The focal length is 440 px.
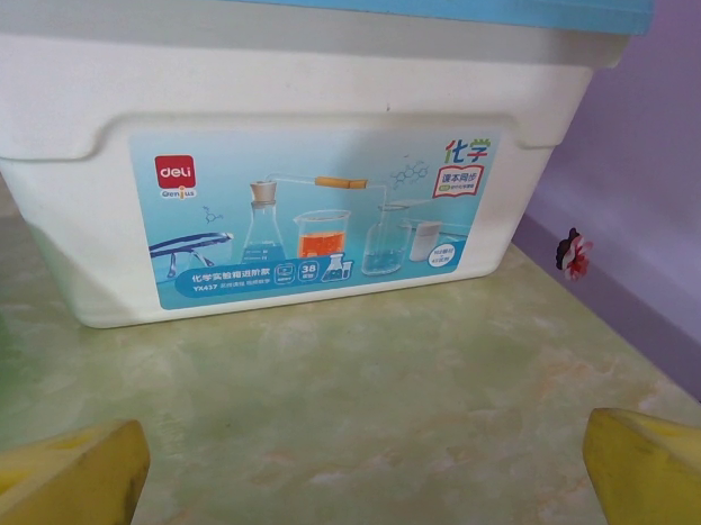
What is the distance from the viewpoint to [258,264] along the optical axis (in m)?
0.236

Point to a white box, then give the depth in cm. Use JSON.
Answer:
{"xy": [298, 164], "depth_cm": 20.6}

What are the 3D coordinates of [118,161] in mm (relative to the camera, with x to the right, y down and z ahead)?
(-95, -42, 180)

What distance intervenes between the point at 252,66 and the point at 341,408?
0.157 metres

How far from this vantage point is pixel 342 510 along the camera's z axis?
173 mm

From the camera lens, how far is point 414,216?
0.250m

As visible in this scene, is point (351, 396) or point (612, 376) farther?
point (612, 376)

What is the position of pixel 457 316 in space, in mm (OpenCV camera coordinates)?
(68, 35, 279)

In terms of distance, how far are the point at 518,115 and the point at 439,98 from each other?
0.051m

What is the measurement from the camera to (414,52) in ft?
0.606

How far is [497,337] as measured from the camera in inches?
10.50

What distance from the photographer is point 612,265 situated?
0.358m

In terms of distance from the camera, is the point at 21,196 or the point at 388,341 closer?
the point at 21,196

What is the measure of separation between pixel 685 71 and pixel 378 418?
0.305 m

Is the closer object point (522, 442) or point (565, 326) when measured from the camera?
point (522, 442)

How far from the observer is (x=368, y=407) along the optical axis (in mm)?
215

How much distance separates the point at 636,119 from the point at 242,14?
307 mm

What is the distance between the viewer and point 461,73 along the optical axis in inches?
7.88
